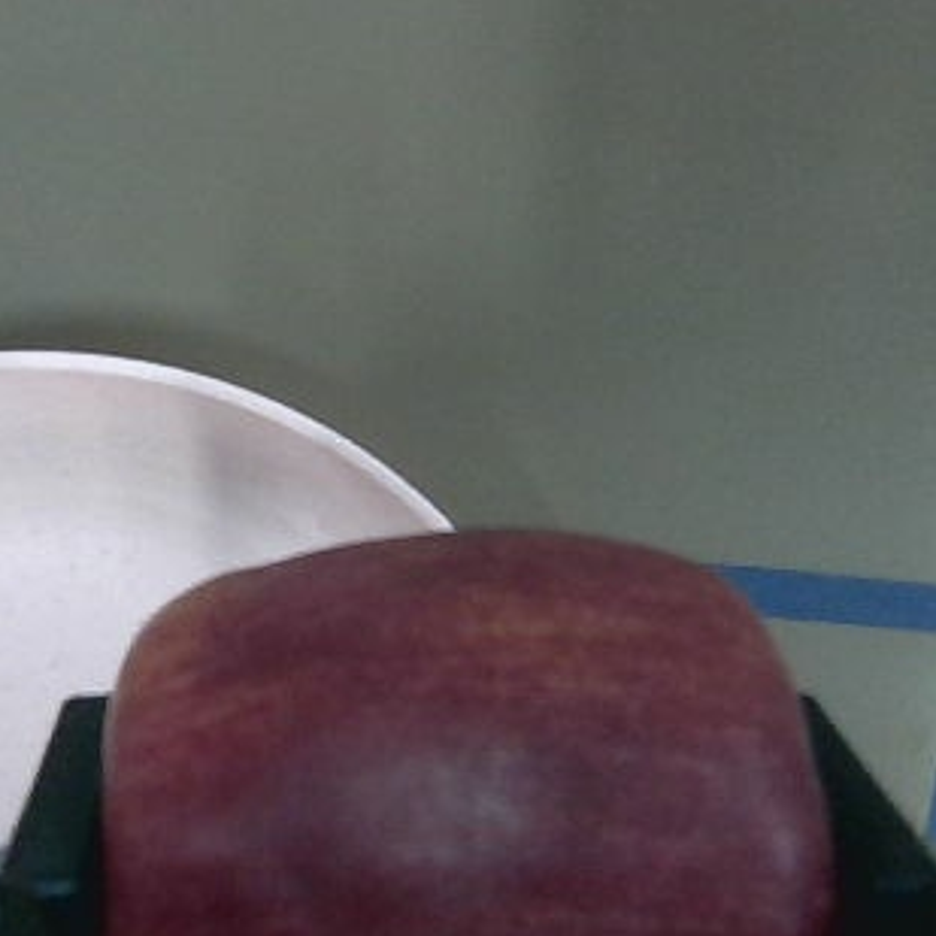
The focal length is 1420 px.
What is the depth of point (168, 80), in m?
0.252
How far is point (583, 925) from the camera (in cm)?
11.4
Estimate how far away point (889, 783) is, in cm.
29.1
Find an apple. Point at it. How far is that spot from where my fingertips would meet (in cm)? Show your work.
Where the fingertips would meet: pixel (438, 772), depth ≈ 15.9 cm
Apple: pixel (471, 834), depth ≈ 11.5 cm
Forward = object depth - fingertip depth = 11.5 - 15.9 = -4.4 cm
Right of the fingertips ≈ -0.1 cm
Down from the fingertips ≈ -0.6 cm
Distance = √(forward² + right² + down²) = √((-4.4)² + (-0.1)² + (-0.6)²) = 4.4 cm
